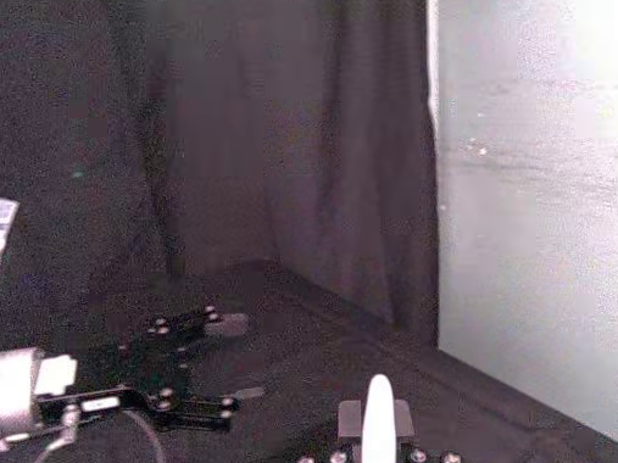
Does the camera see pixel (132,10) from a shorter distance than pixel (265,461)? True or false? False
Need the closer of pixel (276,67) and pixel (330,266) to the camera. Looks like pixel (276,67).
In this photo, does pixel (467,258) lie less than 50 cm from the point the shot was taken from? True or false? False
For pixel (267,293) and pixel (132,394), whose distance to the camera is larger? The farther one is pixel (267,293).
